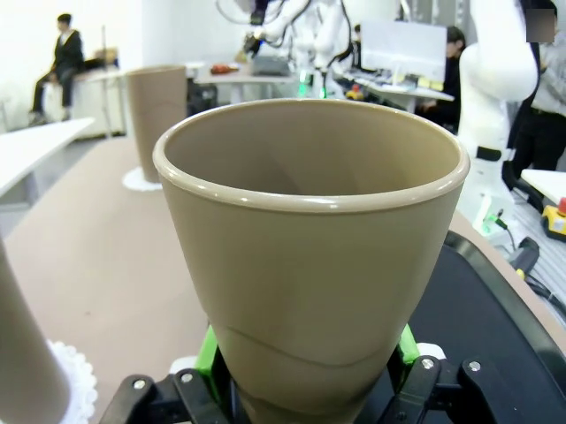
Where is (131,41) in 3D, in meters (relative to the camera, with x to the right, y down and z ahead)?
(-1.560, -1.799, 2.705)

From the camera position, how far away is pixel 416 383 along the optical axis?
0.272 feet

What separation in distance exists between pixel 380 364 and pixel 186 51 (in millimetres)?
4531

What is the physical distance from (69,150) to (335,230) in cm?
380.2

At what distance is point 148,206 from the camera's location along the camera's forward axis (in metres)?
0.376

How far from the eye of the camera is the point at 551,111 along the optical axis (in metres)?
1.315

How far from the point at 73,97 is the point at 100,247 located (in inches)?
153.15

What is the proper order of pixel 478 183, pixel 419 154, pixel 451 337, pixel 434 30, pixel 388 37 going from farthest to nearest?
pixel 388 37 → pixel 434 30 → pixel 478 183 → pixel 451 337 → pixel 419 154

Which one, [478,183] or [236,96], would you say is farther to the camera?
[236,96]

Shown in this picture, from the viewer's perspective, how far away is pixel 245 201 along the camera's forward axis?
0.055m

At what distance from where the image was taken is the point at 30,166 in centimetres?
53.8

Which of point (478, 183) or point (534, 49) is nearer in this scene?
point (534, 49)

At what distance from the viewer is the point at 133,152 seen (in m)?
0.545

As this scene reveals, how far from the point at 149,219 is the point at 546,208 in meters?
0.875

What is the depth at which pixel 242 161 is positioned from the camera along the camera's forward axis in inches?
4.27

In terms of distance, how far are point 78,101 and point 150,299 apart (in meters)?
3.960

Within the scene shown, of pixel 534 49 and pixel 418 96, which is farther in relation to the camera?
pixel 418 96

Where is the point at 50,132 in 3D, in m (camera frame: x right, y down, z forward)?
(-0.676, -0.245, 0.741)

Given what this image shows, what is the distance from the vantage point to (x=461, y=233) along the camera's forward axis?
0.339m

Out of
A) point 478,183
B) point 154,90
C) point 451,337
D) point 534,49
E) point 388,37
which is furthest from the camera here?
point 388,37

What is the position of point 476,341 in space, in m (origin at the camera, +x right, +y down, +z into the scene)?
(0.151, 0.098, 0.208)

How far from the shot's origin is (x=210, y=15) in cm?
357.5

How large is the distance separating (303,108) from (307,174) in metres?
0.024
